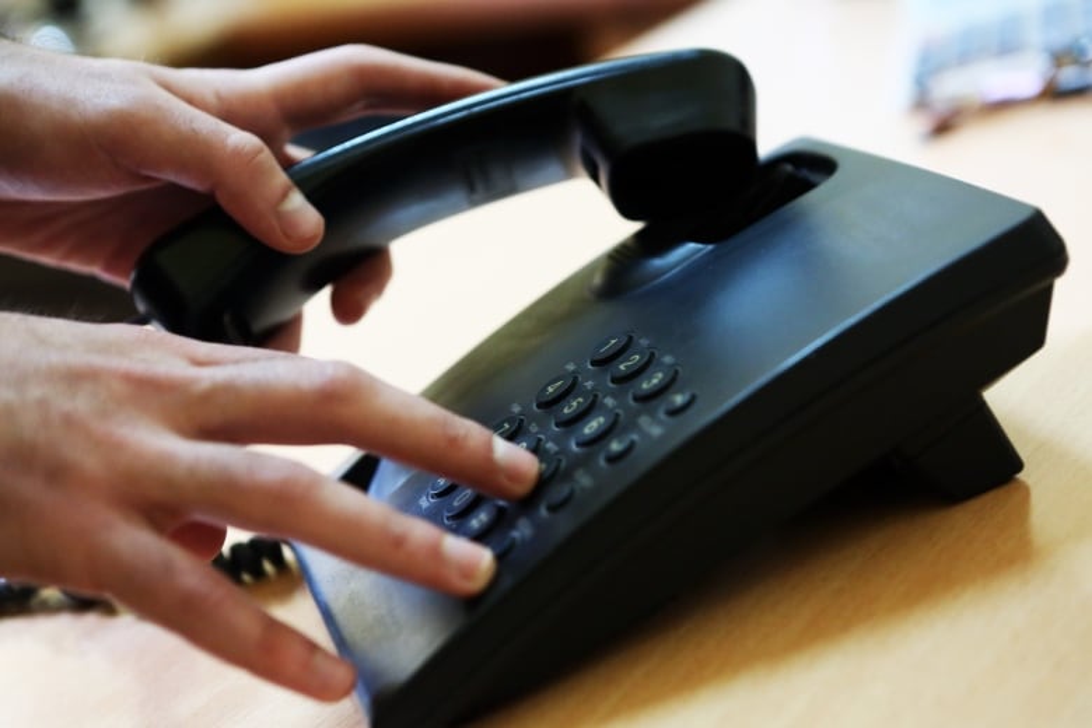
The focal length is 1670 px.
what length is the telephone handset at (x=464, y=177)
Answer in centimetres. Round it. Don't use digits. Nineteen centimetres.
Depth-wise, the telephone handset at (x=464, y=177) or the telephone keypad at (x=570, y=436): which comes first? The telephone keypad.
